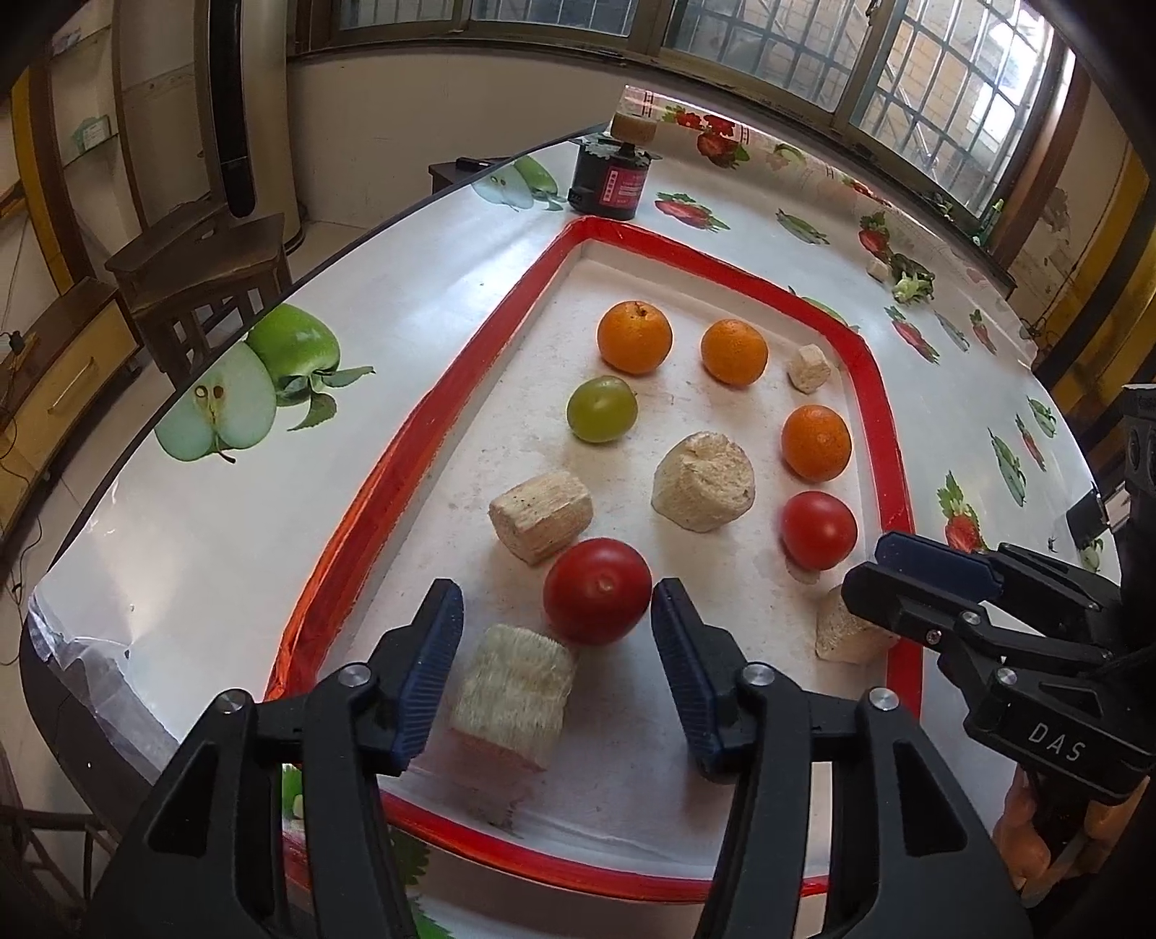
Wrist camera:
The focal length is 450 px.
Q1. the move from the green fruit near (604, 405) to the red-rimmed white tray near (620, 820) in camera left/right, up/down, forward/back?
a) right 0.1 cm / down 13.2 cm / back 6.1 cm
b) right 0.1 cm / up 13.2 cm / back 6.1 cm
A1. a

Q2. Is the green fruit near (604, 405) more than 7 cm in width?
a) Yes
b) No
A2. b

